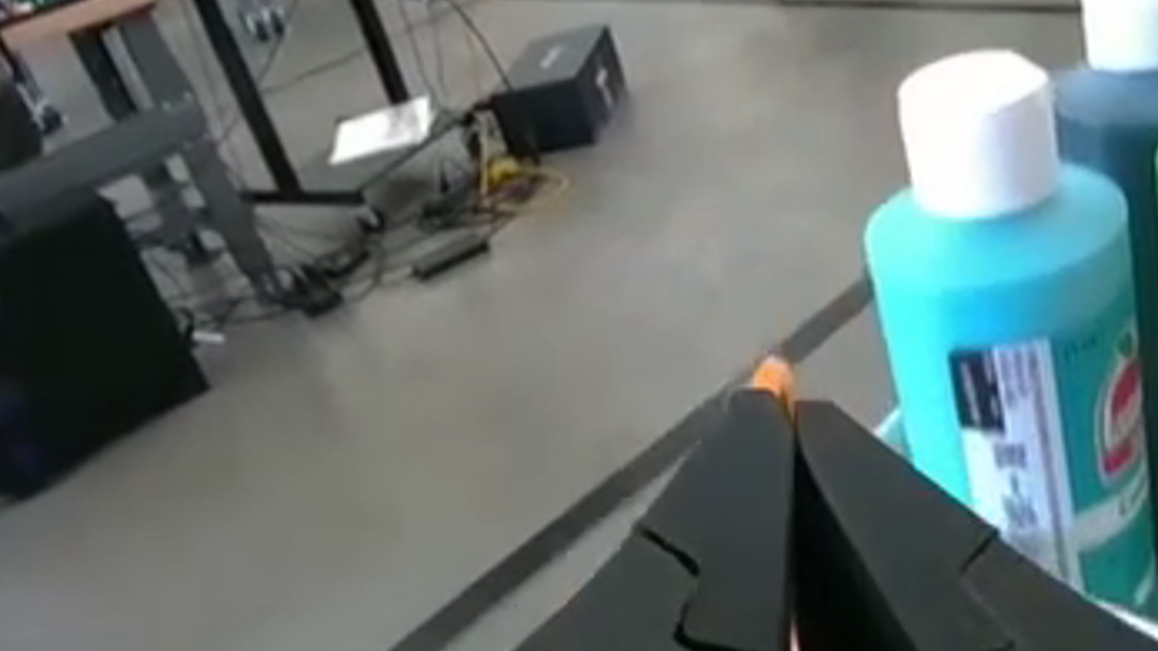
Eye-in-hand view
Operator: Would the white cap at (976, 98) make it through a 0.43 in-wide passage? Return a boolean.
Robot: false
